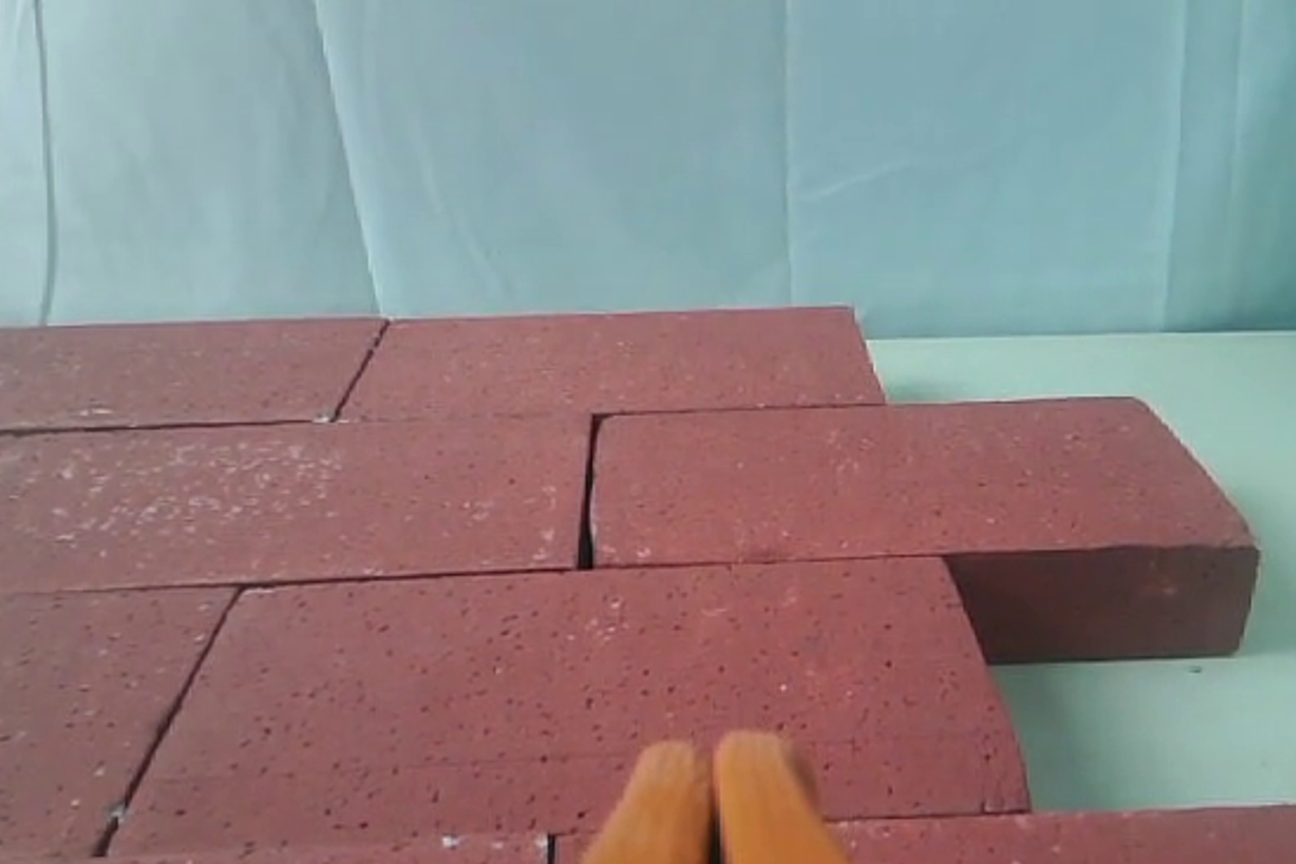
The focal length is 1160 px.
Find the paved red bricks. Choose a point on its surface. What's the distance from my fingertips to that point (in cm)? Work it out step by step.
Where the fingertips would meet: at (718, 822), depth ≈ 12.0 cm
Paved red bricks: at (584, 676), depth ≈ 34.9 cm
Forward = object depth - fingertip depth = 34.9 - 12.0 = 22.9 cm
Right of the fingertips ≈ -4.1 cm
Down from the fingertips ≈ 1.7 cm
Straight-line distance = √(forward² + right² + down²) = √(22.9² + (-4.1)² + 1.7²) = 23.3 cm
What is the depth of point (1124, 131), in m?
0.632
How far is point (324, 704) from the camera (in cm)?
34.1
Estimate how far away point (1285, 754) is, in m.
0.388
